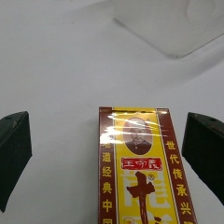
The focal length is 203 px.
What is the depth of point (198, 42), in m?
0.24
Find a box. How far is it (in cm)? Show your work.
Pixel: (144, 168)
Endpoints: (99, 165), (182, 165)
Size in the image = 182 - 99 = 83 px
Physical size ≈ 5.7 cm
Distance from the camera = focal length * physical size / size in the image = 203 * 5.7 / 83 = 13.9 cm
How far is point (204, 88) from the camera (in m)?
0.22
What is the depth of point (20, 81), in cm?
22.6
